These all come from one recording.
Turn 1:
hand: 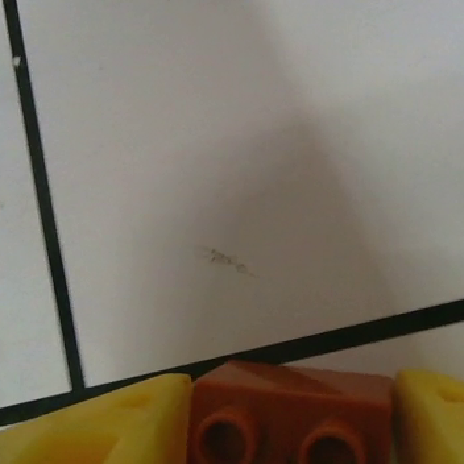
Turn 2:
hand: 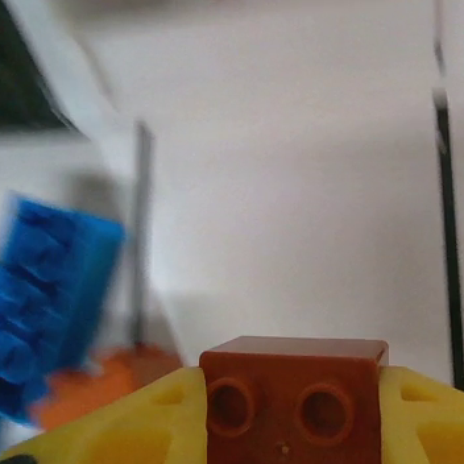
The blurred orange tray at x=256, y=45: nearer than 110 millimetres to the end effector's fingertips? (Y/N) Y
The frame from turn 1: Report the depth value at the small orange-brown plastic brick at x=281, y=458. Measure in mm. 78 millimetres
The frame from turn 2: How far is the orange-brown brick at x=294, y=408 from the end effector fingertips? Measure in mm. 13 millimetres
